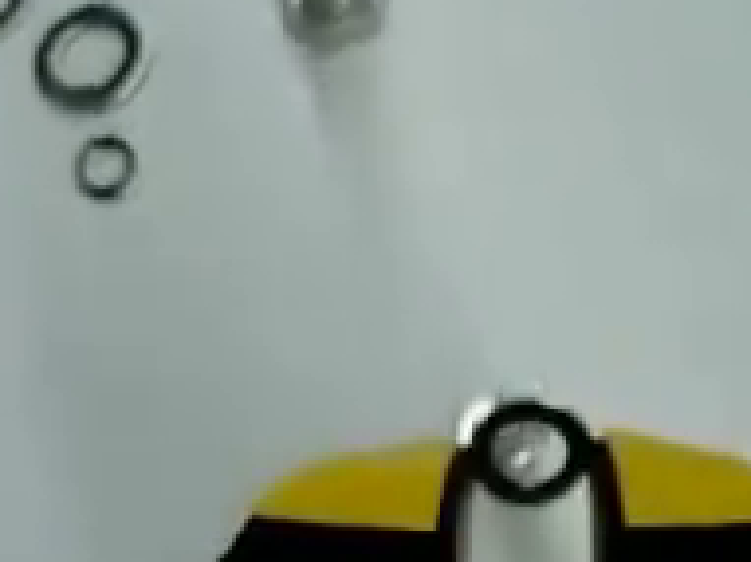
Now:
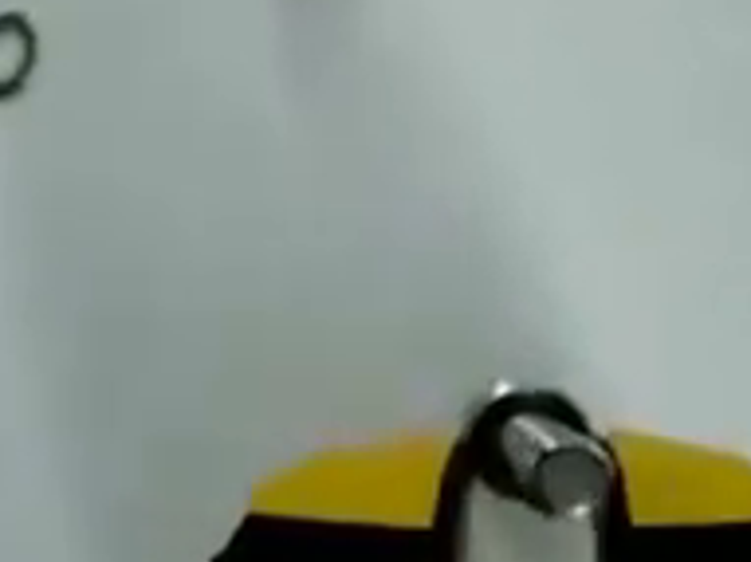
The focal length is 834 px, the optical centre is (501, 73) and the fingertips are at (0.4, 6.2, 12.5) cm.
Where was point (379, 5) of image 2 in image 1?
[405, 140]
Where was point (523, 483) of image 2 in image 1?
[519, 487]
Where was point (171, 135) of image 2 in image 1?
[248, 233]
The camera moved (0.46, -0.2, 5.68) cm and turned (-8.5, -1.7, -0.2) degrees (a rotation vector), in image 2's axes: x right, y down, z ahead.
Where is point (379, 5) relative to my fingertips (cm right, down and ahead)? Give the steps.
Match in image 1: (405, 140)
Lens distortion: small
Without the rotation = (405, 140) rotated by (8.5, 1.7, 0.2) degrees = (430, 16)
Parallax in x = 430 − 379 = 51 px
Pixels from centre = 430 − 501 = -71 px
Depth = (focal length × move right − pixels from centre × move ahead) / parallax = (834 × 0.46 − (-71) × 5.68) / 51 = (383.64 − (-403.28)) / 51 = 786.92 / 51 = 15.4 cm
Right of the camera = (x − centre x) × depth / focal length = (379 − 501) × 15.4 / 834 = -2.3 cm
Down from the camera = (y − centre y) × depth / focal length = (5 − 73) × 15.4 / 834 = -1.3 cm
Offset = (right, down, depth) − fingertips = (-2.3, -1.3, 15.4) − (0.4, 6.2, 12.5) = (-2.7, -7.5, 2.9) cm
Between the fingers? no
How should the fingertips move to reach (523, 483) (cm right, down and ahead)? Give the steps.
Match in image 1: (519, 487)
Lens distortion: noticeable, but triangulation still works here
Without the rotation = (519, 487) rotated by (8.5, 1.7, 0.2) degrees = (541, 343)
Parallax in y = 343 − 483 = -140 px
Pixels from centre = 343 − 73 = 270 px
Depth = (focal length × move down − pixels from centre × move ahead) / parallax = (834 × (-0.2) − 270 × 5.68) / (-140) = (-166.8 − 1533.6) / (-140) = -1700.4 / (-140) = 12.1 cm
Right of the camera ≈ 0.3 cm
Down from the camera ≈ 6.5 cm
Offset = (right, down, depth) − fingertips = (0.3, 6.5, 12.1) − (0.4, 6.2, 12.5) = (-0.1, 0.3, -0.4) cm
Between the fingers? yes
